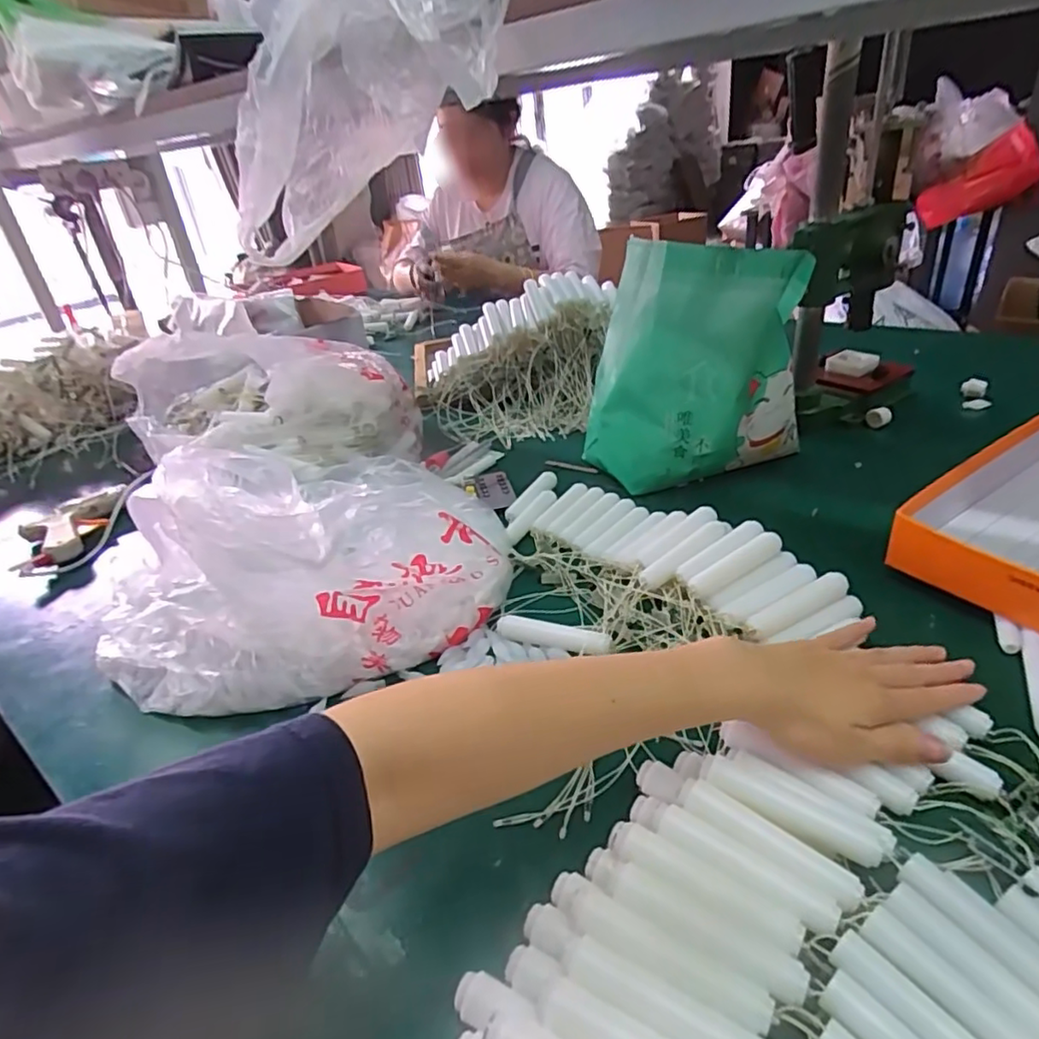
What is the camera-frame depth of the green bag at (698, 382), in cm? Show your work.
Edges: (637, 238), (637, 494)
Physical size across the view ~ 26.7 cm
Size in pixels = 494 - 238 = 256 px
Focal length ~ 630 px
Distance = focal length * physical size / size in pixels = 630 * 26.7 / 256 = 65.7 cm
